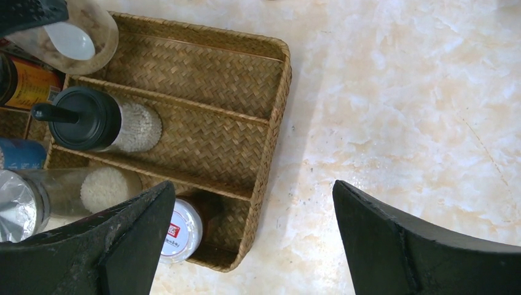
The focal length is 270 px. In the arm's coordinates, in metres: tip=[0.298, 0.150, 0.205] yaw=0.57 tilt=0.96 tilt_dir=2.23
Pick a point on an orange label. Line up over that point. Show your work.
Orange label: pixel (39, 88)
Going straight down, the gripper lands at: (274, 177)
Offset right in the picture ≈ -0.264 m
Offset up in the picture ≈ 0.099 m
Picture right, in the arm's axes = (cos(yaw), sin(yaw)) = (cos(0.57), sin(0.57)) = (0.842, 0.540)
Picture up, in the arm's axes = (-sin(yaw), cos(yaw)) = (-0.540, 0.842)
Move = offset right × picture right + offset up × picture up = -0.264 × (0.842, 0.540) + 0.099 × (-0.540, 0.842) = (-0.276, -0.059) m
Target = tip + move = (0.298, 0.150) + (-0.276, -0.059) = (0.022, 0.091) m
Distance to move = √((-0.276)² + (-0.059)²) = 0.282 m
Lined up already (within 0.02 m)? 0.282 ≥ 0.02, so no
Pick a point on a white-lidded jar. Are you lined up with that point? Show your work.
White-lidded jar: pixel (183, 239)
Going straight down, the gripper lands at: (274, 177)
Offset right in the picture ≈ -0.080 m
Offset up in the picture ≈ -0.056 m
Picture right, in the arm's axes = (cos(yaw), sin(yaw)) = (cos(0.57), sin(0.57)) = (0.842, 0.540)
Picture up, in the arm's axes = (-sin(yaw), cos(yaw)) = (-0.540, 0.842)
Move = offset right × picture right + offset up × picture up = -0.080 × (0.842, 0.540) + (-0.056) × (-0.540, 0.842) = (-0.037, -0.090) m
Target = tip + move = (0.298, 0.150) + (-0.037, -0.090) = (0.261, 0.060) m
Distance to move = √((-0.037)² + (-0.090)²) = 0.097 m
Lined up (within 0.02 m)? 0.097 ≥ 0.02, so no
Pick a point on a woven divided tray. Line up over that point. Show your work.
Woven divided tray: pixel (207, 74)
Going straight down, the gripper lands at: (274, 177)
Offset right in the picture ≈ -0.089 m
Offset up in the picture ≈ 0.135 m
Picture right, in the arm's axes = (cos(yaw), sin(yaw)) = (cos(0.57), sin(0.57)) = (0.842, 0.540)
Picture up, in the arm's axes = (-sin(yaw), cos(yaw)) = (-0.540, 0.842)
Move = offset right × picture right + offset up × picture up = -0.089 × (0.842, 0.540) + 0.135 × (-0.540, 0.842) = (-0.148, 0.066) m
Target = tip + move = (0.298, 0.150) + (-0.148, 0.066) = (0.150, 0.216) m
Distance to move = √((-0.148)² + 0.066²) = 0.162 m
Lined up already (within 0.02 m)? 0.162 ≥ 0.02, so no
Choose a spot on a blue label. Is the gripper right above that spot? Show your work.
Blue label: pixel (24, 152)
Going straight down, the gripper lands at: (274, 177)
Offset right in the picture ≈ -0.285 m
Offset up in the picture ≈ 0.028 m
Picture right, in the arm's axes = (cos(yaw), sin(yaw)) = (cos(0.57), sin(0.57)) = (0.842, 0.540)
Picture up, in the arm's axes = (-sin(yaw), cos(yaw)) = (-0.540, 0.842)
Move = offset right × picture right + offset up × picture up = -0.285 × (0.842, 0.540) + 0.028 × (-0.540, 0.842) = (-0.255, -0.130) m
Target = tip + move = (0.298, 0.150) + (-0.255, -0.130) = (0.043, 0.020) m
Distance to move = √((-0.255)² + (-0.130)²) = 0.286 m
Lined up (within 0.02 m)? 0.286 ≥ 0.02, so no
